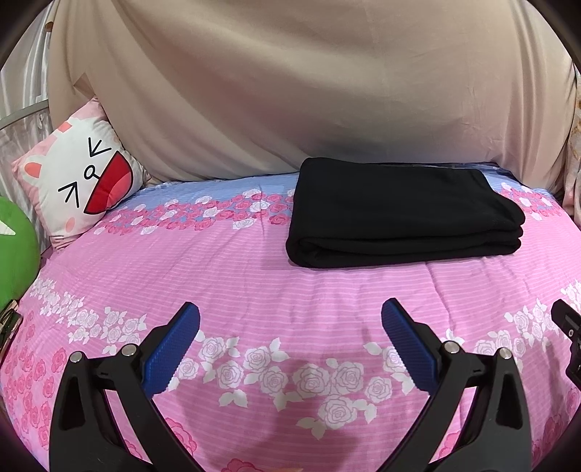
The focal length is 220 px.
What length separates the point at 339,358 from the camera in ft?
0.456

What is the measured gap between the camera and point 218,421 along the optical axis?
0.104 m

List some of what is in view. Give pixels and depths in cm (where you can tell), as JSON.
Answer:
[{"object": "cartoon cat pillow", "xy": [80, 178]}, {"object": "beige sheet", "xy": [290, 90], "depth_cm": 29.4}, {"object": "green plush", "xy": [14, 250]}, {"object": "black pants", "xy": [403, 210], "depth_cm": 21.1}, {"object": "pink flowered bedspread", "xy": [254, 283], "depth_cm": 21.5}]

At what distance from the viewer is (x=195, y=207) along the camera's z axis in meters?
0.401

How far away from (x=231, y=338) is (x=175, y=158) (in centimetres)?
46.3

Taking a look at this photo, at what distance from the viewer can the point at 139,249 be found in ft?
0.979

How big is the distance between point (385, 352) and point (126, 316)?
0.828 feet

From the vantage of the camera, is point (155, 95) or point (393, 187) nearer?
point (393, 187)

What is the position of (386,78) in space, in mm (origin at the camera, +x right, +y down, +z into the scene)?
(149, -240, 252)

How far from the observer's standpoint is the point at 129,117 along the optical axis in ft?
1.263

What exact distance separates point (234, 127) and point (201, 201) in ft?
0.530

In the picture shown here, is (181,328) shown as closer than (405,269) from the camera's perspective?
Yes

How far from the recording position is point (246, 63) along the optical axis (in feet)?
0.871

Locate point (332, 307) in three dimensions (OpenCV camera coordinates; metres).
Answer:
(0.036, 0.060, 0.179)

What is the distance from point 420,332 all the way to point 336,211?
0.161m

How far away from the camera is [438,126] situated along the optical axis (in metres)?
0.292

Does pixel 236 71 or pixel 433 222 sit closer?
pixel 433 222

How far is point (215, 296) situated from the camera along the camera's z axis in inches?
8.08
